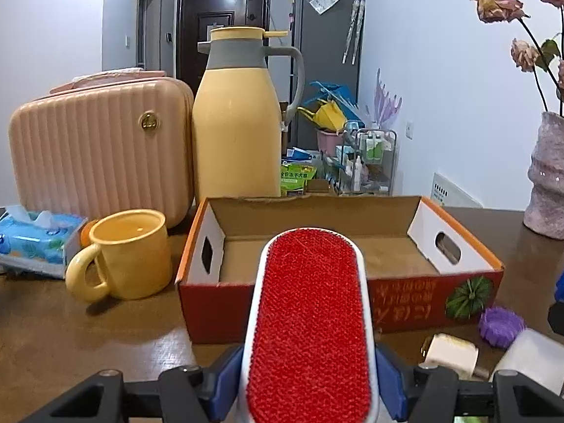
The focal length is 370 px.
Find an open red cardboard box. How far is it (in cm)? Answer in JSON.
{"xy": [410, 304], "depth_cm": 34.8}
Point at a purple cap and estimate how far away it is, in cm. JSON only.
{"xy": [500, 321], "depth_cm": 35.3}
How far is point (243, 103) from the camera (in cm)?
47.5
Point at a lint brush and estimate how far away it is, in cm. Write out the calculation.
Position in the image: (309, 326)
Endpoints: (245, 338), (375, 352)
Size in pixels = sqrt((375 - 245)^2 + (352 - 338)^2) = 131 px
Real size ≈ 5.1 cm
Depth = focal length * real size / size in pixels = 370 * 5.1 / 131 = 14.4 cm
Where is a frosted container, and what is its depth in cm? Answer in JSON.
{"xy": [532, 360], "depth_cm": 26.9}
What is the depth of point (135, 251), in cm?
36.9
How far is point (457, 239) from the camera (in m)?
0.441
